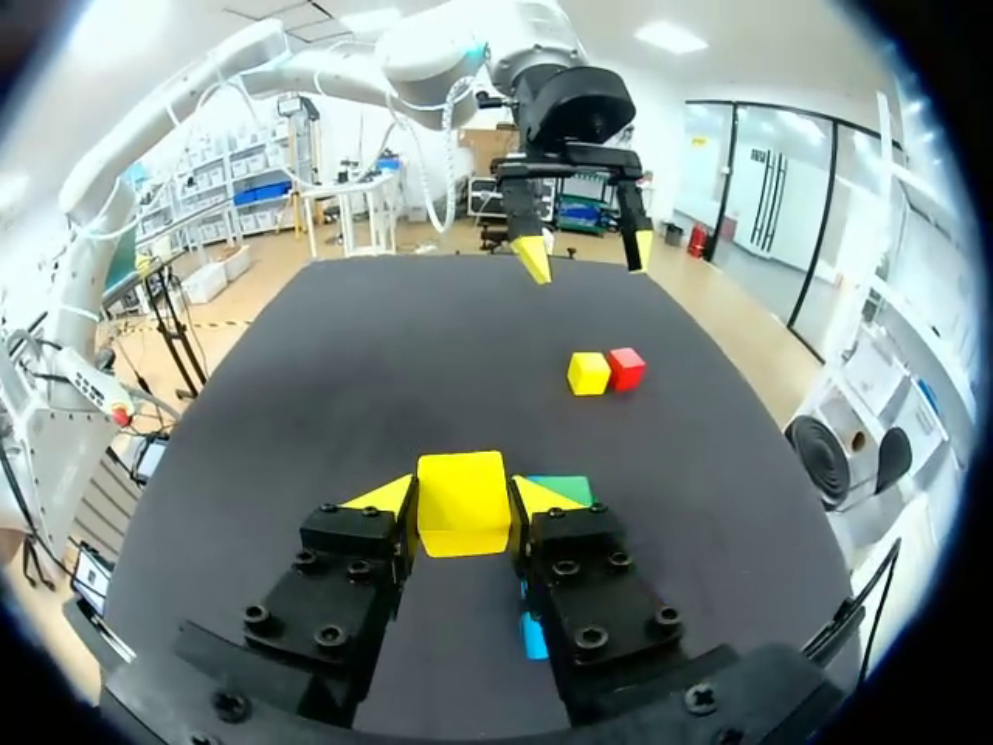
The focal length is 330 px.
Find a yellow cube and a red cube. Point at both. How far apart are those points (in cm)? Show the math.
Yellow cube: at (587, 373), depth ≈ 29.4 cm
Red cube: at (626, 363), depth ≈ 30.2 cm
Difference across the image ≈ 4.6 cm
Depth difference = 30.2 - 29.4 = 0.8 cm
Total distance = √(difference across the image² + depth difference²) = √(4.6² + 0.8²) = 4.7 cm
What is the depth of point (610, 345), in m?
0.38
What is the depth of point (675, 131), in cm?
316.7
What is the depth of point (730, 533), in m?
0.18
